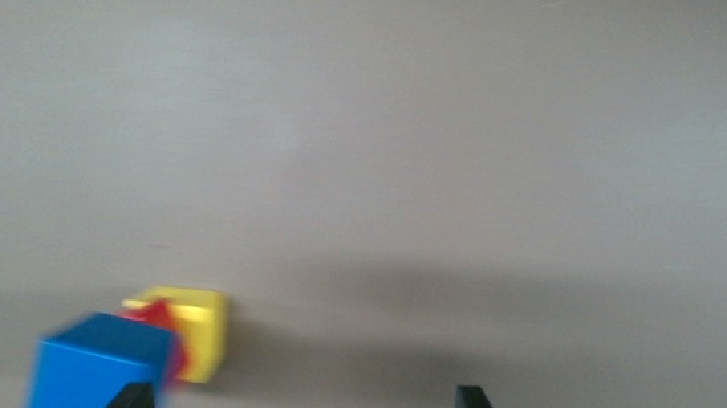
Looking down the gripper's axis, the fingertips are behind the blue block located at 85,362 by 3.2 inches.
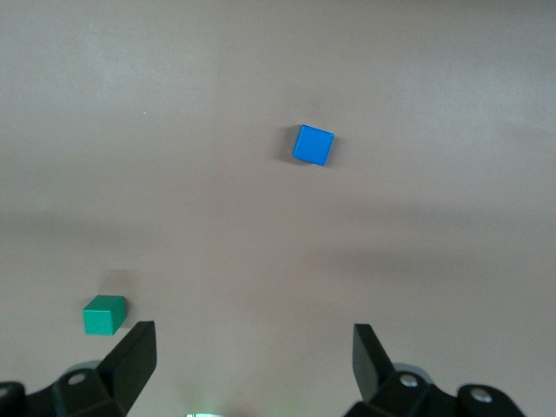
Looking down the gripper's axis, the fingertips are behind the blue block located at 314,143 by 13.7 inches.
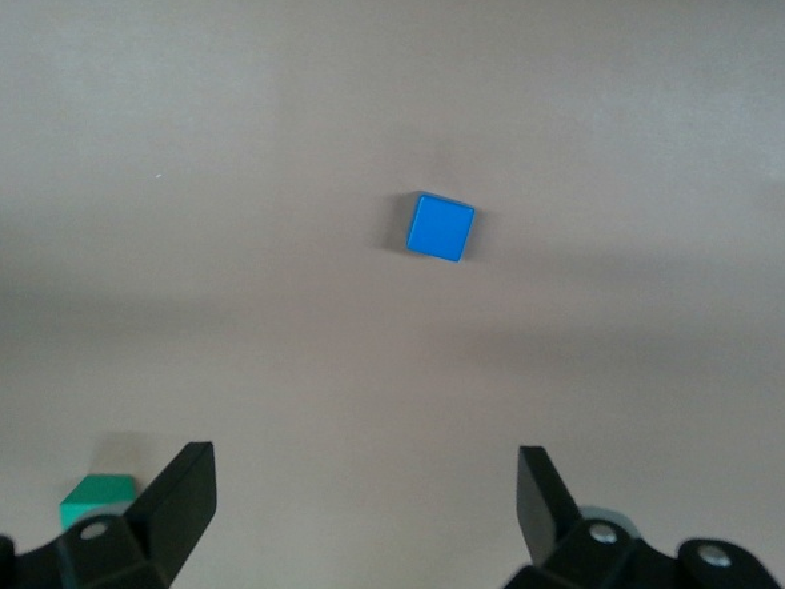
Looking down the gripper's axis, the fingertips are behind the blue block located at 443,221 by 11.7 inches.
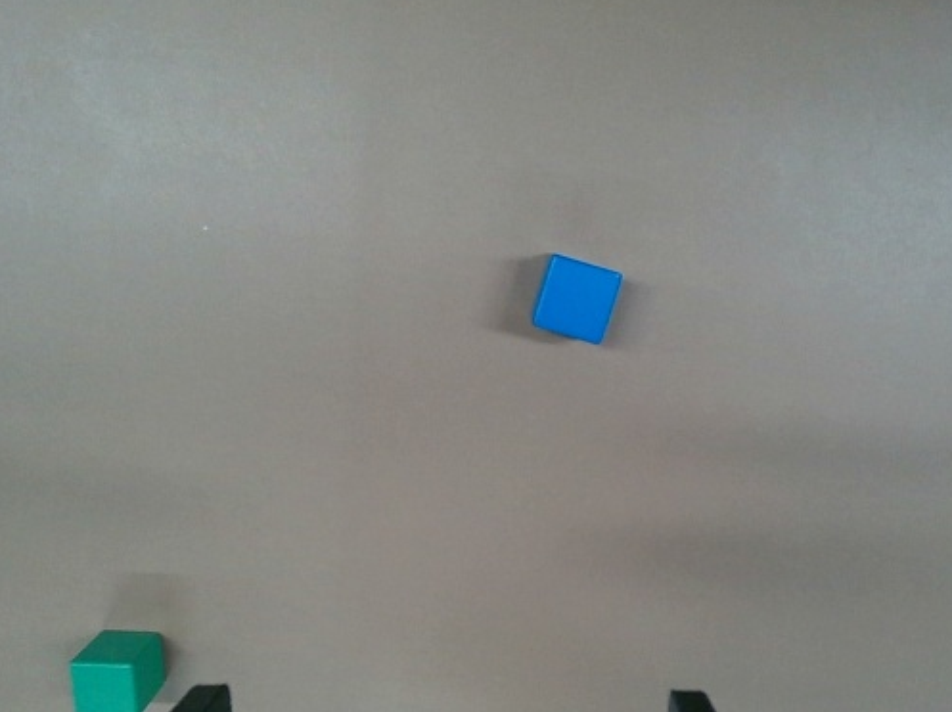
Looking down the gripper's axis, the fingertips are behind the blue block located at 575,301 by 13.7 inches.
